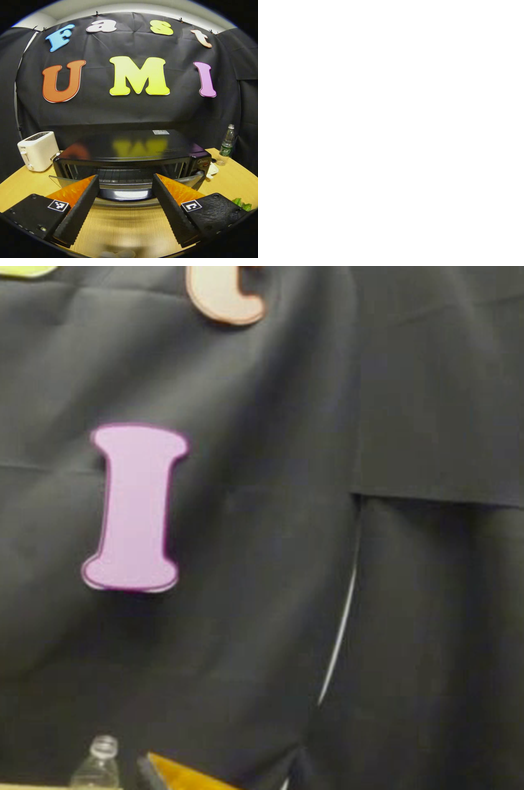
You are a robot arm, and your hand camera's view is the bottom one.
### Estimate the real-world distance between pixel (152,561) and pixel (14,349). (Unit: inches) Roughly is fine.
17 inches

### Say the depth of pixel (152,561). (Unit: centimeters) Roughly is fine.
81 centimeters

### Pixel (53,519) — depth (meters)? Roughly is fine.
0.73 meters

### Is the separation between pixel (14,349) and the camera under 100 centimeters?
yes

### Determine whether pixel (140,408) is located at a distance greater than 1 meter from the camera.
no

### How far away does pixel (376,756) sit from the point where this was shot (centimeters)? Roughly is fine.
81 centimeters

